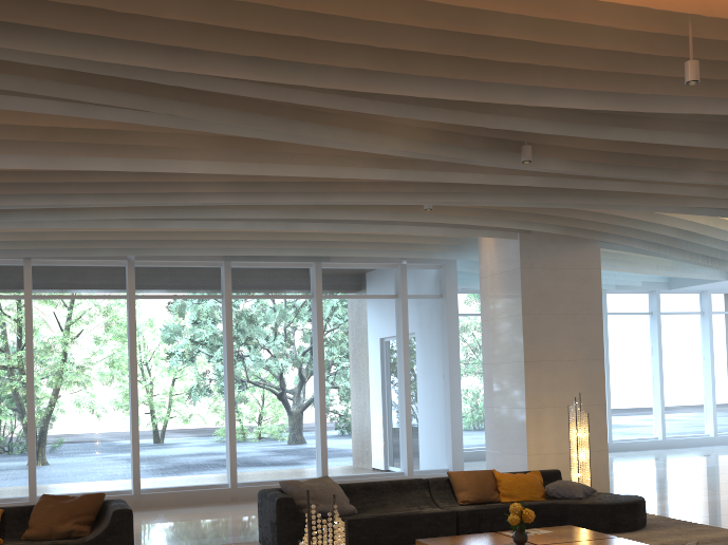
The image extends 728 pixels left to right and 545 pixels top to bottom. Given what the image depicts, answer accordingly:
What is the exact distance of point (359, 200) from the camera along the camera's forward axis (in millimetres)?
9606

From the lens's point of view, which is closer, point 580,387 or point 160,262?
point 580,387

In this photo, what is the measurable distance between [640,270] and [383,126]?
1109 centimetres

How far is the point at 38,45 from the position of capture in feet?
17.1

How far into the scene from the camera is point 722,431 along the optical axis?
2112 centimetres

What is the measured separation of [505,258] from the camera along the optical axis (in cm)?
1296

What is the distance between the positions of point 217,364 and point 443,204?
526 centimetres

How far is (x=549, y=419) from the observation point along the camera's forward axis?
489 inches

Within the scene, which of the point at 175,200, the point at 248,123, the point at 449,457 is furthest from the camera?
the point at 449,457

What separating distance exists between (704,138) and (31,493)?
31.5ft

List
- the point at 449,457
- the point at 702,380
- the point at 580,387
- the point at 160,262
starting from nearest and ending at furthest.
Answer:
the point at 580,387 < the point at 160,262 < the point at 449,457 < the point at 702,380

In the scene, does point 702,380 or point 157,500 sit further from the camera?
point 702,380

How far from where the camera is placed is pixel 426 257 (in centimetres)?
1414

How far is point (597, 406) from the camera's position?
12689 mm

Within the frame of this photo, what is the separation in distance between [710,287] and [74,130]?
16353mm

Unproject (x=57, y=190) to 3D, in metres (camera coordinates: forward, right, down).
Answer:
(9.17, -2.96, -0.78)

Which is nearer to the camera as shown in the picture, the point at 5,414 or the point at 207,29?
the point at 207,29

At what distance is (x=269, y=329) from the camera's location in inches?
554

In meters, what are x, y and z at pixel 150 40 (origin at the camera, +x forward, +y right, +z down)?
(5.34, -1.18, -1.28)

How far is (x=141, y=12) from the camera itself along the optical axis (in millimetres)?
5163

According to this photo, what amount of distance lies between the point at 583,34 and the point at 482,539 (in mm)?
4403

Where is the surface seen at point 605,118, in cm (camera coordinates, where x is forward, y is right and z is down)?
(739, 187, -118)

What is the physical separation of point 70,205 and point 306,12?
186 inches
